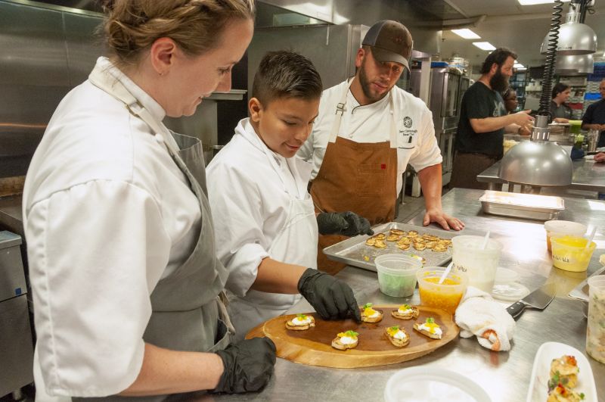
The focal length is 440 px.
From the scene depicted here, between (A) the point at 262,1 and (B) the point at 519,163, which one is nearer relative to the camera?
(B) the point at 519,163

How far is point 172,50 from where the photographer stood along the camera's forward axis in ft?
2.63

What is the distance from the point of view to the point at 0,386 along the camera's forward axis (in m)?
2.33

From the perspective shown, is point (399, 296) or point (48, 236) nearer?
point (48, 236)

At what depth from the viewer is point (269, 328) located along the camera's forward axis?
1140 millimetres

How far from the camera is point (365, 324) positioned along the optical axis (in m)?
1.17

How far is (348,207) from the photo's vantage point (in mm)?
2363

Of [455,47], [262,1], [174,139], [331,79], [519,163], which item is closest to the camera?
[174,139]

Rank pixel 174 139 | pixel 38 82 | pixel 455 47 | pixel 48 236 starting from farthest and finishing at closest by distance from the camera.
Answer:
pixel 455 47 → pixel 38 82 → pixel 174 139 → pixel 48 236

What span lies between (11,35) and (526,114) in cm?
416

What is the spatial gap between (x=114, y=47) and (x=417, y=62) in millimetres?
6589

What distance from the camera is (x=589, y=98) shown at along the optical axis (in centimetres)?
1017

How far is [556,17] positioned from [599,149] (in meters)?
3.82

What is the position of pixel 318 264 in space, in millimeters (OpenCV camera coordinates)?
(74, 302, 2070)

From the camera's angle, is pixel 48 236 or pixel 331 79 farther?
pixel 331 79

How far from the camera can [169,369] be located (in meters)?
0.77

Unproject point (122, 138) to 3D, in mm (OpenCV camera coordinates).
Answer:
(-299, -104, 723)

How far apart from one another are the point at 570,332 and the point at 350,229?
2.91 feet

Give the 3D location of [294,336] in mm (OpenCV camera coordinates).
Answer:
(-20, 343, 1103)

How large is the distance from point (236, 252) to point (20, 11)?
8.09ft

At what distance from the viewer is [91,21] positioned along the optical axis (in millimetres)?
3043

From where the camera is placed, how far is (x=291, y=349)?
1.04 m

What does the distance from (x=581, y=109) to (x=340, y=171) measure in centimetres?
1090
